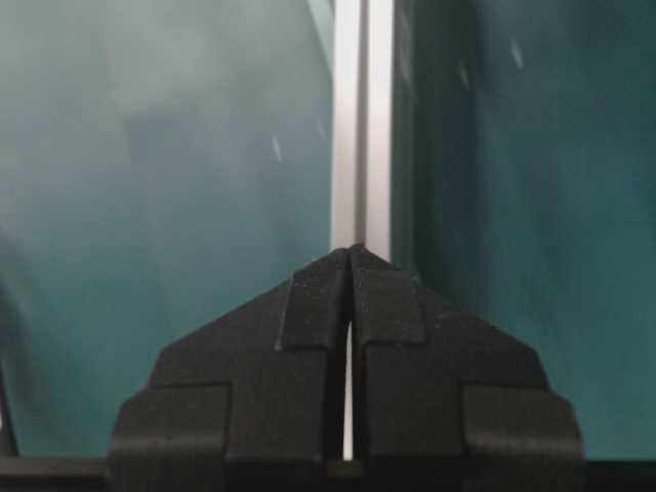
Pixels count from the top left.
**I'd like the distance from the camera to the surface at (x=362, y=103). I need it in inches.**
Approx. 12.8 in.

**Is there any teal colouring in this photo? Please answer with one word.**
Yes

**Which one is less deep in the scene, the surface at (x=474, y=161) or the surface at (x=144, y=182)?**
The surface at (x=474, y=161).

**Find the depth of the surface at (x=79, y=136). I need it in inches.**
Approx. 17.3 in.

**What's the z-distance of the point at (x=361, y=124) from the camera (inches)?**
Approx. 12.7 in.

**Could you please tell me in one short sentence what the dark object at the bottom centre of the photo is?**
It is a black gripper with its two jaws close together.

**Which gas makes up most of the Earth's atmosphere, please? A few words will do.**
Nitrogen gas

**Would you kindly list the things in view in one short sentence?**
There is a black gripper, a pair of pale vertical strips, and smooth teal surfaces on either side.

